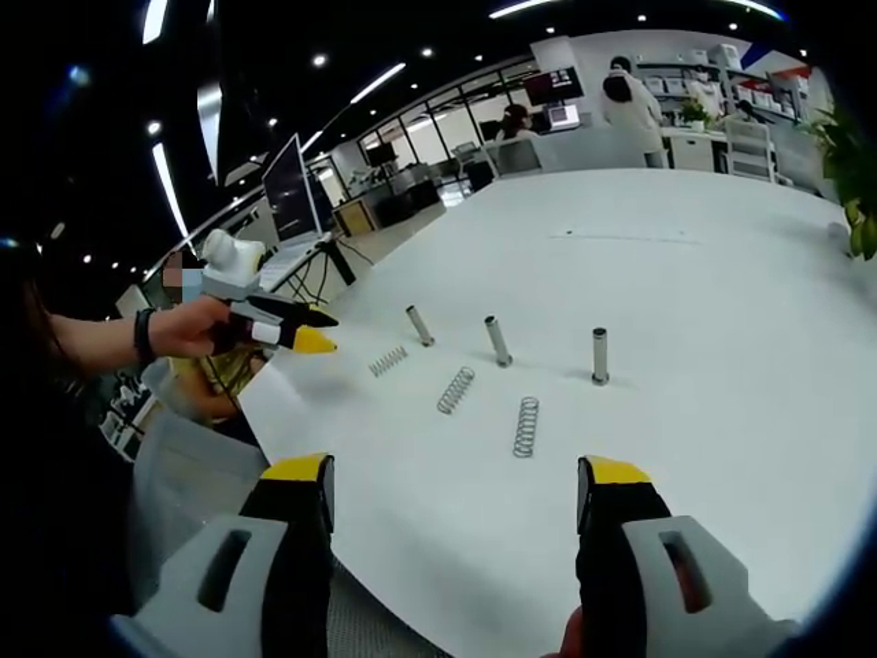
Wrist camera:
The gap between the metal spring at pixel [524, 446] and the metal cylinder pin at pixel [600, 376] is 5.5 centimetres.
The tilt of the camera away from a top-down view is 57°.
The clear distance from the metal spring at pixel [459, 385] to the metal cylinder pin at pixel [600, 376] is 12.5 centimetres.
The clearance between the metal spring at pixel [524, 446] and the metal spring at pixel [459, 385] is 6.5 centimetres.
